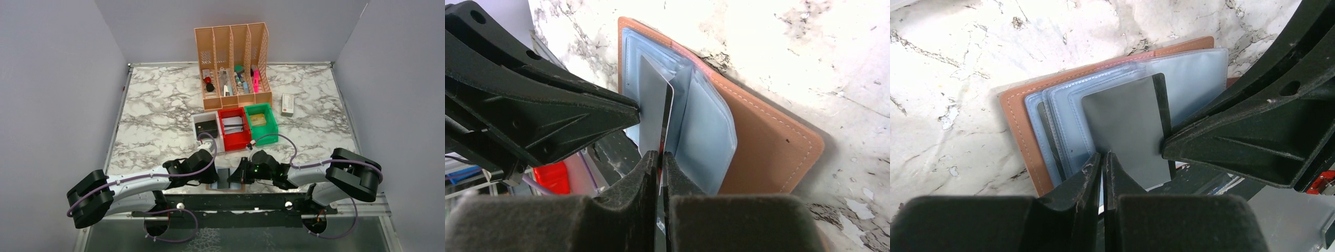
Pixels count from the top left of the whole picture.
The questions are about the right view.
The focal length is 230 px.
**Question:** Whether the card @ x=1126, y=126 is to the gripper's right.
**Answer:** yes

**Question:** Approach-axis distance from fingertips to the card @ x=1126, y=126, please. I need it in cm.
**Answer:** 1.5 centimetres

